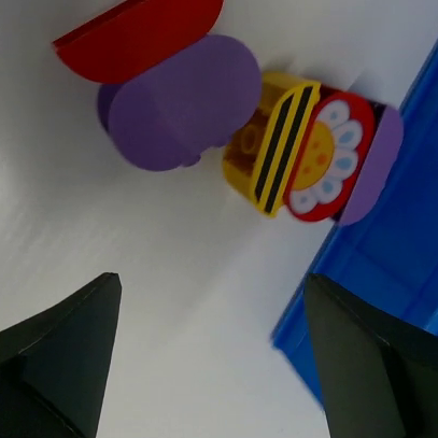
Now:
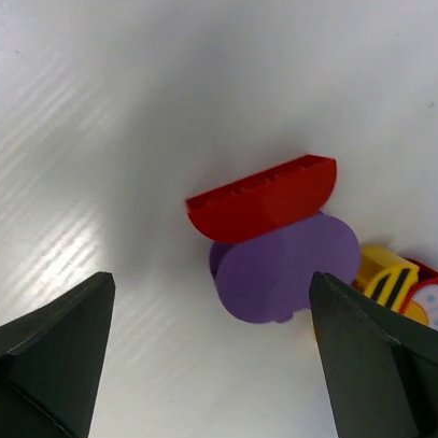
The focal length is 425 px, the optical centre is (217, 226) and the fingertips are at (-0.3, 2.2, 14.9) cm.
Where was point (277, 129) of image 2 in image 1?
out of view
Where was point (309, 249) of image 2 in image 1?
[205, 79]
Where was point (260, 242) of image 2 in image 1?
[150, 77]
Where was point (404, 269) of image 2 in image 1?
[306, 88]
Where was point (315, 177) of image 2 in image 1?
out of view
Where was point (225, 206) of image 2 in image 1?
[102, 39]
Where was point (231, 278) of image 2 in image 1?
[126, 125]
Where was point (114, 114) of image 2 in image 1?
out of view
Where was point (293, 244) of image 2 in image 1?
[187, 76]
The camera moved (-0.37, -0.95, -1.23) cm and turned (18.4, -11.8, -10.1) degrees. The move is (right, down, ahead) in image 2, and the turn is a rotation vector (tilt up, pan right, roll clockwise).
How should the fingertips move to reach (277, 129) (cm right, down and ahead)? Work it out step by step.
Match in image 1: out of view, so can't triangulate
Depth by eye: about 19.3 cm
Right of the camera = (x - centre x) * depth / focal length = (277 - 217) * 19.3 / 425 = 2.7 cm
Down from the camera = (y - centre y) * depth / focal length = (129 - 226) * 19.3 / 425 = -4.4 cm
Offset = (right, down, depth) - fingertips = (2.7, -4.4, 19.3) - (-0.3, 2.2, 14.9) = (3.0, -6.6, 4.4) cm
Would closing now pinch that exact spot? no
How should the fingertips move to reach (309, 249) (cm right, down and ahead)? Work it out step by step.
Match in image 1: (205, 79)
Lens distortion: small
Corrected for the turn = (205, 79) rotated by (-18.4, 11.8, 10.1) degrees = (305, 227)
Parallax in y = 227 - 249 = -22 px
Pixels from centre = 227 - 226 = 1 px
Depth = (focal length * move down - pixels from centre * move ahead) / parallax = (425 * (-0.95) - 1 * (-1.23)) / (-22) = (-403.75 - (-1.23)) / (-22) = -402.52 / (-22) = 18.3 cm
Right of the camera = (x - centre x) * depth / focal length = (309 - 217) * 18.3 / 425 = 4.0 cm
Down from the camera = (y - centre y) * depth / focal length = (249 - 226) * 18.3 / 425 = 1.0 cm
Offset = (right, down, depth) - fingertips = (4.0, 1.0, 18.3) - (-0.3, 2.2, 14.9) = (4.3, -1.2, 3.4) cm
Would closing now pinch that exact spot? no
